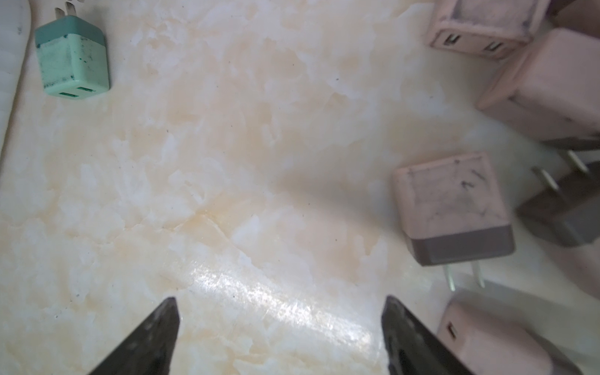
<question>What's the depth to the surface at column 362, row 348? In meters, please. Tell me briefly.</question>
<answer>It's 0.159 m away.</answer>
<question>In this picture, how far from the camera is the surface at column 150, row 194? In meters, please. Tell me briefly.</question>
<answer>The surface at column 150, row 194 sits about 0.185 m away.</answer>
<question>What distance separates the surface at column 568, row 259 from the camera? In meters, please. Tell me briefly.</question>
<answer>About 0.124 m from the camera.</answer>
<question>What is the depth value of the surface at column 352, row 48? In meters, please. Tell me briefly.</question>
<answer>I'd estimate 0.151 m.</answer>
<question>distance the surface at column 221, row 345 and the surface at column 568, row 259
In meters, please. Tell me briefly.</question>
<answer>approx 0.201 m</answer>
